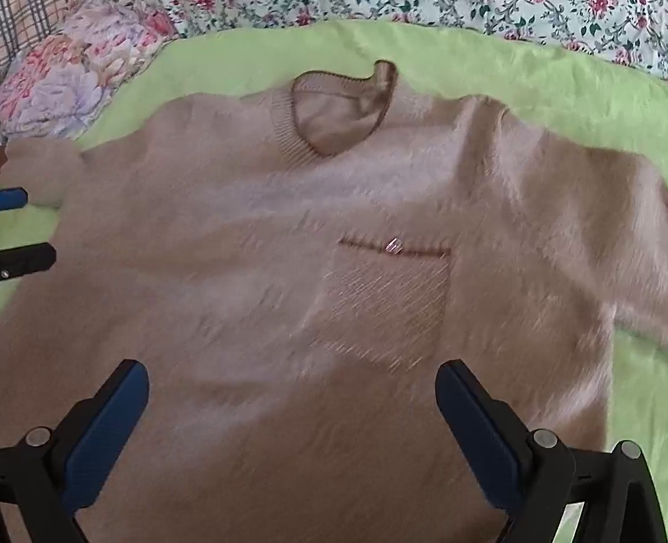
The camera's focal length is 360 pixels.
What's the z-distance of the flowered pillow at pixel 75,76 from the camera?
approximately 16.7 in
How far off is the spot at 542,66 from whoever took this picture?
approximately 9.2 in
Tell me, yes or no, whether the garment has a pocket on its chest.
Yes, it does.
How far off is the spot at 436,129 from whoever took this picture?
approximately 8.5 in
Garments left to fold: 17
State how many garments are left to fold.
There are 17 garments left to fold.
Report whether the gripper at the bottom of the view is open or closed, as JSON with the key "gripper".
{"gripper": "open"}
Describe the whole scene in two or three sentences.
A brown knitted top with a chest pocket is spread out on a light green sheet. Floral and plaid fabrics lie along the top of the view. Black gripper fingers with dark blue pads reach in from the bottom, and parts of another dark device show at the left edge.
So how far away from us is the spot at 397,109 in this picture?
approximately 9.1 in
